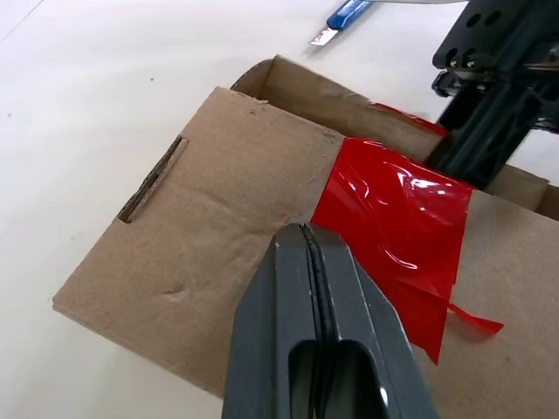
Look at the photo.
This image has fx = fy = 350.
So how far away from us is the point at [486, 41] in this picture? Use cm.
12.3 cm
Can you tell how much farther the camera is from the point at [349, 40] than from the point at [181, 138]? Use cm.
15.6 cm
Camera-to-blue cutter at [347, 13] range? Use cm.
26.7 cm
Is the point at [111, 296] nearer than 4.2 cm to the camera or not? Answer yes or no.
no
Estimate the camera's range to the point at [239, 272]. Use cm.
9.6 cm
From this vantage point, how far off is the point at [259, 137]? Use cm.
11.7 cm
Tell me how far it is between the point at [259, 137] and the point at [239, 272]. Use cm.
4.7 cm
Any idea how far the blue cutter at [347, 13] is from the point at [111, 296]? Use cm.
26.8 cm
